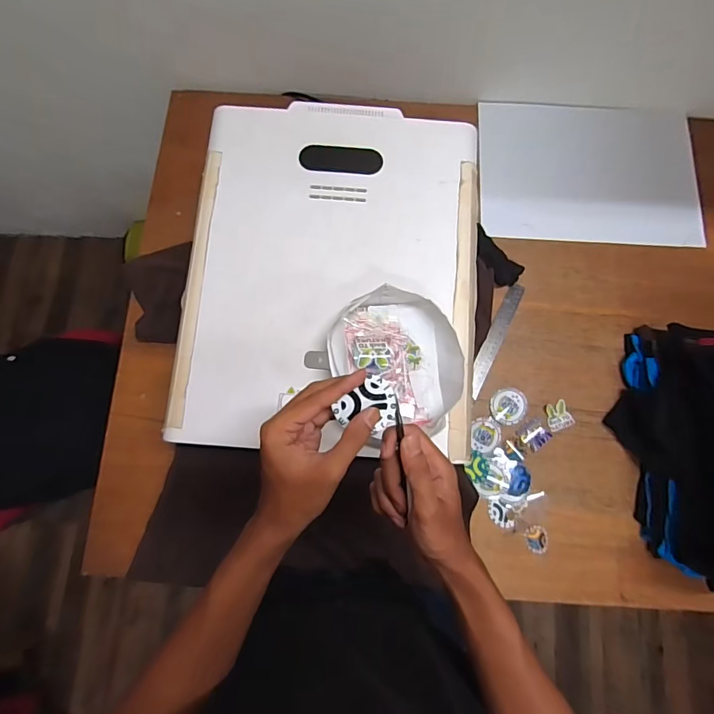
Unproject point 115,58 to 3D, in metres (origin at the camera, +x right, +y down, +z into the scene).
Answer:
(-0.842, -1.041, 1.468)

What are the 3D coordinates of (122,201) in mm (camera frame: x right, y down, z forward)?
(-951, -631, 1723)

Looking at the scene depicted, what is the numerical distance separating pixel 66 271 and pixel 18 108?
1.788 feet

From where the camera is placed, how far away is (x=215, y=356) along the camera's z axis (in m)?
0.584

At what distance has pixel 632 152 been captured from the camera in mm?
828

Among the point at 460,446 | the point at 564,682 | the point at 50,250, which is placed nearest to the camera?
the point at 460,446

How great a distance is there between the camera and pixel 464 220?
619 millimetres

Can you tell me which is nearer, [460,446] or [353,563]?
[460,446]

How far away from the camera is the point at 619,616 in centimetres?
140.0

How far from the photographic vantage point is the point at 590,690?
1.362 meters

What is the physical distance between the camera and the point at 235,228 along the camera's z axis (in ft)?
2.008

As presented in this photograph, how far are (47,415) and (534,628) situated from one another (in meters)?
1.518

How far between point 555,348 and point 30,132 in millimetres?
1762

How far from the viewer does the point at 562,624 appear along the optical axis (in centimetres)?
138.8

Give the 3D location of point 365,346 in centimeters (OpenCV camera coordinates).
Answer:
(1.0, -1.4, 56.0)

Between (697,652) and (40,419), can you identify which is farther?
(697,652)

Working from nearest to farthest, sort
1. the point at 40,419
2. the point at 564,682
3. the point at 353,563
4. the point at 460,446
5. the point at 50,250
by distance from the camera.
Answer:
1. the point at 460,446
2. the point at 353,563
3. the point at 40,419
4. the point at 564,682
5. the point at 50,250

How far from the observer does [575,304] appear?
773mm

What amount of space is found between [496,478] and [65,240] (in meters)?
1.782

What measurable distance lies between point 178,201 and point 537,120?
717 millimetres

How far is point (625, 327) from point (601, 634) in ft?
3.791

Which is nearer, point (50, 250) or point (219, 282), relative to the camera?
point (219, 282)

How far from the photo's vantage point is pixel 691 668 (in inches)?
54.49
